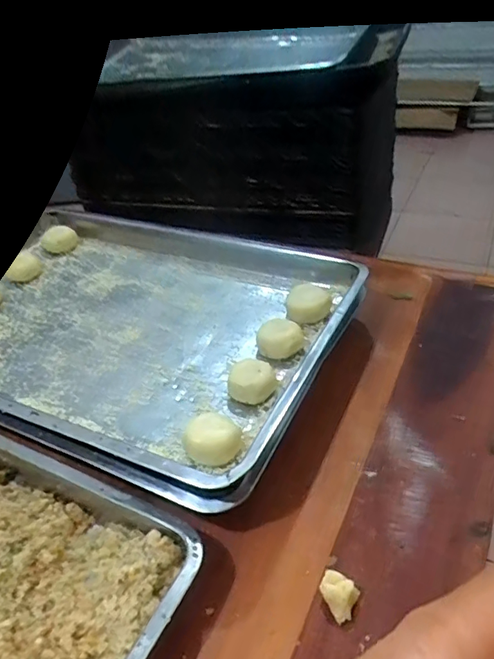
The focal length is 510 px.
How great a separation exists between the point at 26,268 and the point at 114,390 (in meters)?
0.34

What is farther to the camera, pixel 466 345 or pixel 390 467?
pixel 466 345

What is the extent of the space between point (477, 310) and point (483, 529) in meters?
0.32

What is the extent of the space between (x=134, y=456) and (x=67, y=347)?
26.0cm

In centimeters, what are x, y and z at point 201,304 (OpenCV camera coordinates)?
(-6.3, -3.5, 70.8)

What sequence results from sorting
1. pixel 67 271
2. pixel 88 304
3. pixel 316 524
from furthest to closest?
pixel 67 271, pixel 88 304, pixel 316 524

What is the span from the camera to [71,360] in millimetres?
632

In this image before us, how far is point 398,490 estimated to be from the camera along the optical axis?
1.582 ft

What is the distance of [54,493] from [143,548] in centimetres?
12.5

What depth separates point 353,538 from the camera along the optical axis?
0.45 meters

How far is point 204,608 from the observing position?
16.34 inches

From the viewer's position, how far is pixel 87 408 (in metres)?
0.56

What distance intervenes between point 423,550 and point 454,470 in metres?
0.10

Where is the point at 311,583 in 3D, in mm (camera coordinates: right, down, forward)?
(53, 212, 425)

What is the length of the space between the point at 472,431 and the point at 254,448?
0.814 ft

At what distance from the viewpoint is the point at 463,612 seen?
0.29 m

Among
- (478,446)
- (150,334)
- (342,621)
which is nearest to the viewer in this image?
(342,621)

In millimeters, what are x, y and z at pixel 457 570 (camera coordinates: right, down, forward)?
(173, 199, 420)

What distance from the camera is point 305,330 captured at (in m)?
0.63

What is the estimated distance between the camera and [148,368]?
1.988 ft

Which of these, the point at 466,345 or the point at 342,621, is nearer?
the point at 342,621

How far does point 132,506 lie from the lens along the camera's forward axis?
0.44 meters

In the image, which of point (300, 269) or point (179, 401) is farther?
point (300, 269)
